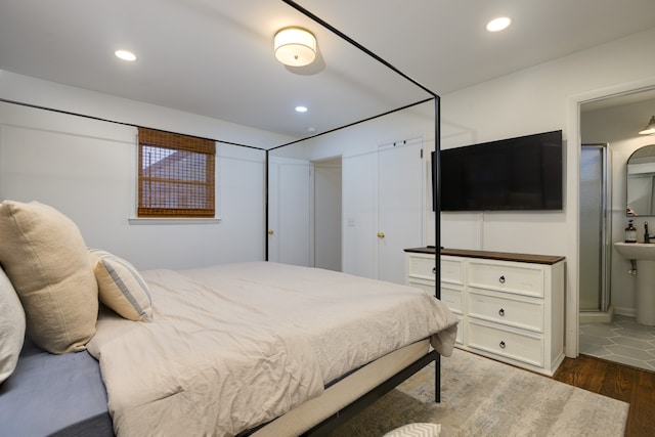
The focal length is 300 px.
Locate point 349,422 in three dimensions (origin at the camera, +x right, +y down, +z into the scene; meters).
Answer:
(0.13, 1.18, 1.76)

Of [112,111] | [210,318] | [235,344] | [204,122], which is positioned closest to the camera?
[235,344]

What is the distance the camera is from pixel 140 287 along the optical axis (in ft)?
4.40

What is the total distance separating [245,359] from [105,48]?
8.71ft

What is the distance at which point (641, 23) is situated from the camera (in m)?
2.10

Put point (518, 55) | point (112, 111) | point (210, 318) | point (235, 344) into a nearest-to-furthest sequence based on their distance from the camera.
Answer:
1. point (235, 344)
2. point (210, 318)
3. point (518, 55)
4. point (112, 111)

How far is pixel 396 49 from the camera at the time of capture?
2406mm

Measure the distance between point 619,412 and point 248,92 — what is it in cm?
381

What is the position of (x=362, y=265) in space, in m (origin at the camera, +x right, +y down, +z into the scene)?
(0.49, 0.65, 4.22)

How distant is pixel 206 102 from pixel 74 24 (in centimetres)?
144

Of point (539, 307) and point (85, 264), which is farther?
point (539, 307)

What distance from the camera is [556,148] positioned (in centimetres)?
255

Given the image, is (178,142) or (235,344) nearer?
(235,344)

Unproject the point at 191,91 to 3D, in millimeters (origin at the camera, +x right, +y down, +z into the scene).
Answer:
(-1396, -1307, 3133)

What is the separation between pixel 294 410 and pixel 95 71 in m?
3.19

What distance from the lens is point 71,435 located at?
69 cm

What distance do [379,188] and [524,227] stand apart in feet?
5.65

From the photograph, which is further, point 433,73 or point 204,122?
point 204,122

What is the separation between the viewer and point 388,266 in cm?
391

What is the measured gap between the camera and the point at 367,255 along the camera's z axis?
415 centimetres

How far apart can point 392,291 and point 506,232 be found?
1.75 meters

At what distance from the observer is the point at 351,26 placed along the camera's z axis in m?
2.12

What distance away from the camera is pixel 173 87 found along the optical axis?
9.95 ft
